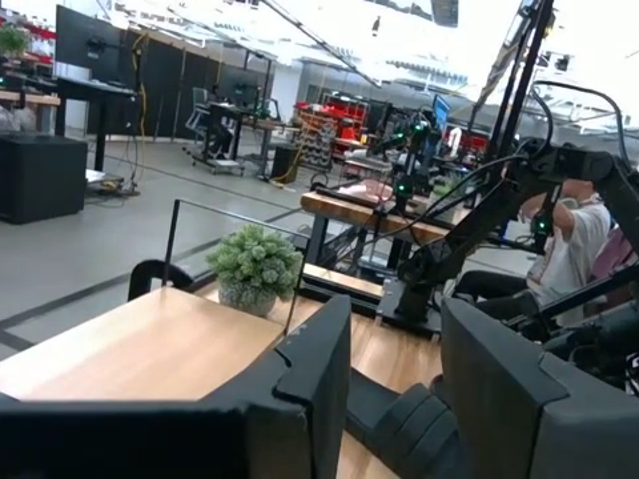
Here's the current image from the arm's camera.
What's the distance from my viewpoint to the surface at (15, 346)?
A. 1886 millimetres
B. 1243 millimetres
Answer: A
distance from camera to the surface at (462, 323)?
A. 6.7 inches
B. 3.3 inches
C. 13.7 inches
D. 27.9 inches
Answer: B
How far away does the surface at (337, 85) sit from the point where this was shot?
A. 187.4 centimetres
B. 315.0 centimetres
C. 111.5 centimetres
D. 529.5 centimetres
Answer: D
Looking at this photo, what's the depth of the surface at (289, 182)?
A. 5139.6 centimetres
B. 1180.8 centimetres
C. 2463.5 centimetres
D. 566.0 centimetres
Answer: D
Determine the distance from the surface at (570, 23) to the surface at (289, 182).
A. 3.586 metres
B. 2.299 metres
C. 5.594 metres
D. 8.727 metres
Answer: A
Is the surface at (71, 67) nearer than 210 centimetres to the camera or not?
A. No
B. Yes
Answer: A
